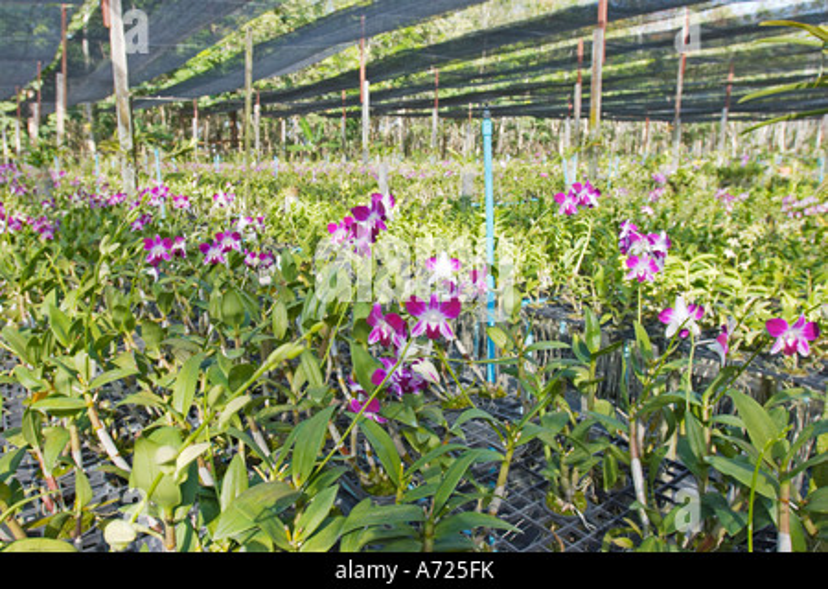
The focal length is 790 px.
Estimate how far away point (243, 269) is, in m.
2.254
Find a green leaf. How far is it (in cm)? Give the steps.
Position in the image: (254, 508)
Opposite edges: (214, 532), (289, 486)
Span in the image = √((289 − 214)² + (532 − 486)²) = 88 px
Physical span ≈ 10.9 cm
Depth = focal length × physical span / span in the image = 790 × 10.9 / 88 = 97.9 cm
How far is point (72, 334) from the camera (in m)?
1.464
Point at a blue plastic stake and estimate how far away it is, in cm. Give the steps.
Position in the image: (490, 240)
Opposite edges: (488, 109), (492, 381)
Span in the image = √((492 − 488)² + (381 − 109)²) = 272 px
Physical span ≈ 69.9 cm
Depth = focal length × physical span / span in the image = 790 × 69.9 / 272 = 203.0 cm
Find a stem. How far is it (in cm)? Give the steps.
Position in the image: (637, 470)
Opposite edges: (630, 416), (644, 527)
Span in the image = √((644 − 630)² + (527 − 416)²) = 112 px
Physical span ≈ 17.9 cm
Depth = focal length × physical span / span in the image = 790 × 17.9 / 112 = 126.3 cm
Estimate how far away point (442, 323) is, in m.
1.328
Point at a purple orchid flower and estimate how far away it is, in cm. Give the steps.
Position in the image: (433, 317)
Opposite edges: (409, 313), (457, 315)
Span in the image = √((457 − 409)² + (315 − 313)²) = 48 px
Physical span ≈ 8.0 cm
Depth = focal length × physical span / span in the image = 790 × 8.0 / 48 = 131.7 cm
